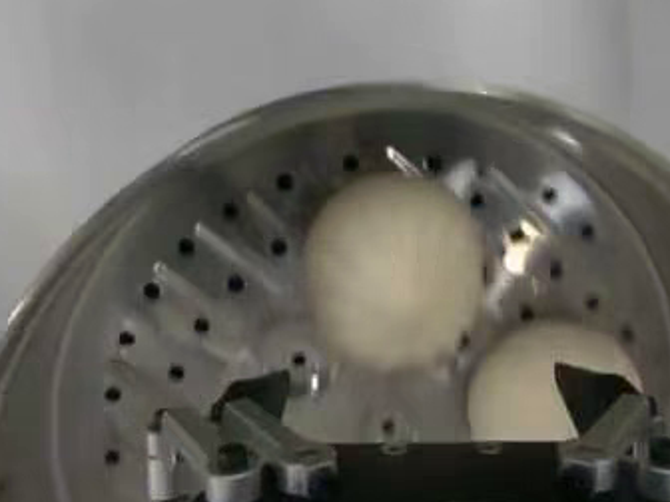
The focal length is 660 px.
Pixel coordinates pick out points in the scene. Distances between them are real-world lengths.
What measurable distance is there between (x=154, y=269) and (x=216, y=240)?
28 mm

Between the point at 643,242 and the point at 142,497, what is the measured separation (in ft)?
0.811

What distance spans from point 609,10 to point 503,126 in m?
0.216

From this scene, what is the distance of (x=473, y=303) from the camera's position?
0.254 metres

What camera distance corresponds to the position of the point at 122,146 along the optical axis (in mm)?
407

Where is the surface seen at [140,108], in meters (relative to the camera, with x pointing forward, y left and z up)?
(0.403, 0.115, 0.086)

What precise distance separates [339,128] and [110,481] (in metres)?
0.181

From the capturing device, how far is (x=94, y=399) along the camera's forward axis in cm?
28.6

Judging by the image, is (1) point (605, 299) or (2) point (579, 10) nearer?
(1) point (605, 299)

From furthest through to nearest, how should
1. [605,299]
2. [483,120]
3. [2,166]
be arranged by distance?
[2,166] → [605,299] → [483,120]

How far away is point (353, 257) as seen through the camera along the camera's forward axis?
0.239 m

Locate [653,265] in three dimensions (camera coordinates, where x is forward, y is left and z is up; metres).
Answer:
(0.282, -0.143, -0.007)

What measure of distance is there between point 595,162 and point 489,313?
8.2 cm

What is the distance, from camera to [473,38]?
16.20 inches

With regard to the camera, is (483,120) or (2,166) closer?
(483,120)

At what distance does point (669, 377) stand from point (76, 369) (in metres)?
0.262

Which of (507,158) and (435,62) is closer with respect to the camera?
(507,158)

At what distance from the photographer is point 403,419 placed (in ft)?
0.981

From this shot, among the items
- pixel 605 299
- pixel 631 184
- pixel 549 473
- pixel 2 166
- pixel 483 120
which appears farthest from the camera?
pixel 2 166

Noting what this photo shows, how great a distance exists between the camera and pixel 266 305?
0.926 feet

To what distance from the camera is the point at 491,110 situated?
20.3 cm

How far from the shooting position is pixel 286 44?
403 mm

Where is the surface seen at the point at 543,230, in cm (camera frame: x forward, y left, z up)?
(28.4, -9.3, 0.9)
